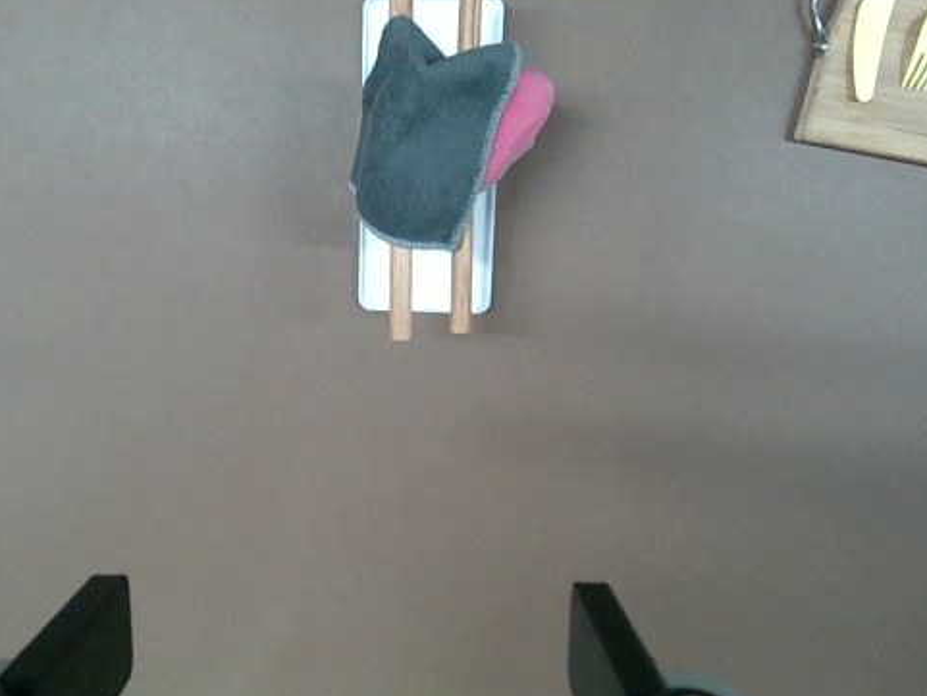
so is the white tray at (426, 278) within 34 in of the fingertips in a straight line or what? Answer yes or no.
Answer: yes
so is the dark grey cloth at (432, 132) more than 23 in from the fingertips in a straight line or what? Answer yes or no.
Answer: no
